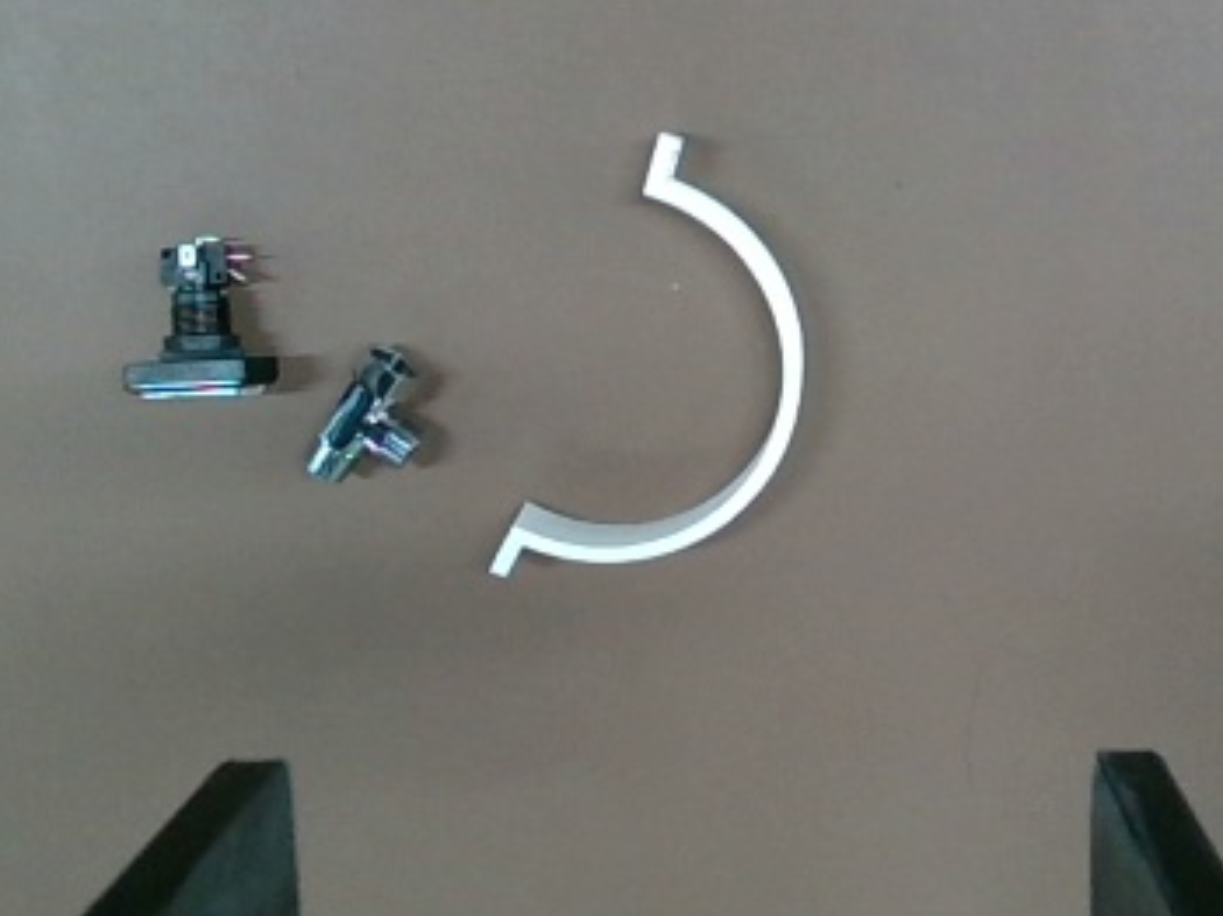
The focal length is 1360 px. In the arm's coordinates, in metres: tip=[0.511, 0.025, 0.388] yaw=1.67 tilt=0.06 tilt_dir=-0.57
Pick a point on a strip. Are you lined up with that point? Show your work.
Strip: at (791, 358)
Going straight down, the gripper lands at: (800, 291)
Error right in the image: about -0.004 m
Error up in the image: about -0.026 m
Image right, in the arm's axes = (cos(yaw), sin(yaw)) = (cos(1.67), sin(1.67)) = (-0.099, 0.995)
Image up, in the arm's axes = (-sin(yaw), cos(yaw)) = (-0.995, -0.099)
Move = error right * image right + error up * image up = -0.004 * (-0.099, 0.995) + (-0.026) * (-0.995, -0.099) = (0.026, -0.001) m
Goal = tip + move = (0.511, 0.025) + (0.026, -0.001) = (0.537, 0.024) m
Distance to move = sqrt(0.026^2 + (-0.001)^2) = 0.026 m
Lined up (within 0.02 m)? 0.026 >= 0.02, so no
